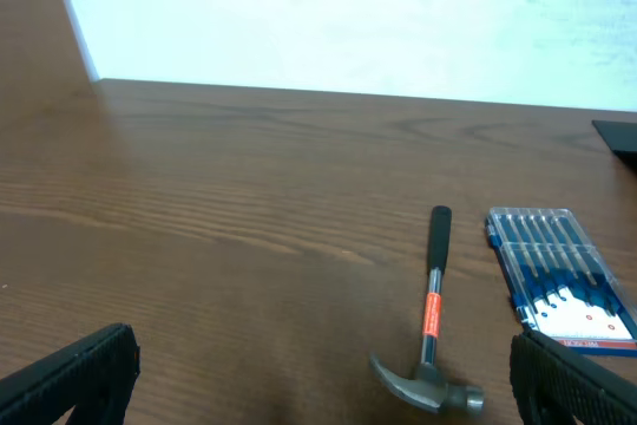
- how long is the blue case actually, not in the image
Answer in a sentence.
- The real-world length of the blue case comes to approximately 131 mm.
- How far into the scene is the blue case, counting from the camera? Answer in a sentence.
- The camera is separated from the blue case by 263 mm.
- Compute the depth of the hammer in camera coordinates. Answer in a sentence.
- From the viewpoint of this photo, the hammer is 211 mm away.
